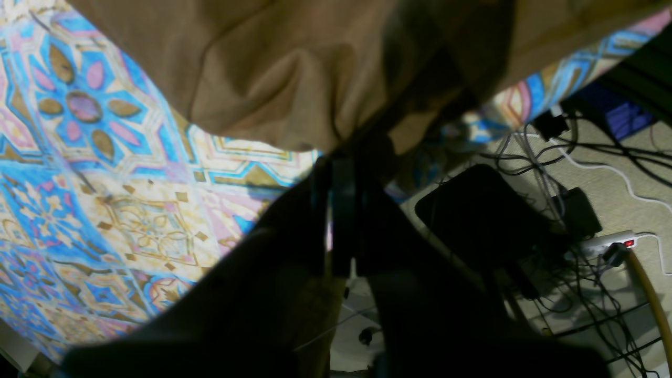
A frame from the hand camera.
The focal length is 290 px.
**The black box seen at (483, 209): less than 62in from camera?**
Yep

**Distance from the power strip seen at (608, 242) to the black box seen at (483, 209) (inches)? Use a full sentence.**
As the crow flies, the black box seen at (483, 209) to the power strip seen at (608, 242) is 17.6in.

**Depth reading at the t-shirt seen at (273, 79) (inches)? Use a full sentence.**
Measured from the camera, the t-shirt seen at (273, 79) is 4.5in away.

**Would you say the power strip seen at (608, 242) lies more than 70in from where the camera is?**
Nope

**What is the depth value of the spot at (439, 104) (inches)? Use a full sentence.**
Looking through the camera, the spot at (439, 104) is about 4.4in away.

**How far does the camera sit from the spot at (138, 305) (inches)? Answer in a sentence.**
The camera's distance to the spot at (138, 305) comes out to 10.5in.

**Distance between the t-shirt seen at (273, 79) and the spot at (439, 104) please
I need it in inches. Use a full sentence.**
The distance of the t-shirt seen at (273, 79) from the spot at (439, 104) is about 2.6in.

